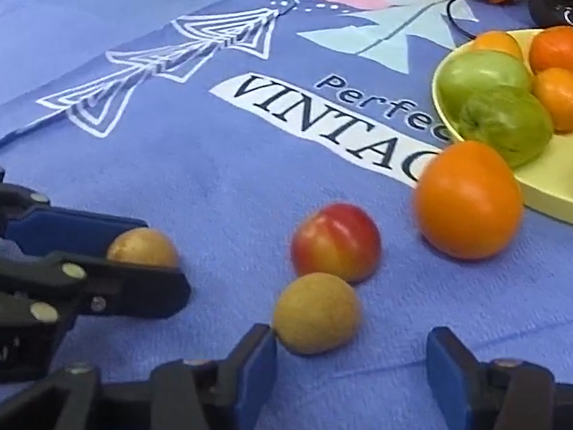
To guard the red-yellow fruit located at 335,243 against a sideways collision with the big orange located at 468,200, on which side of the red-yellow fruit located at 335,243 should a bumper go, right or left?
right
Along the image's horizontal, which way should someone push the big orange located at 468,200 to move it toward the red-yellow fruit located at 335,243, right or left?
left
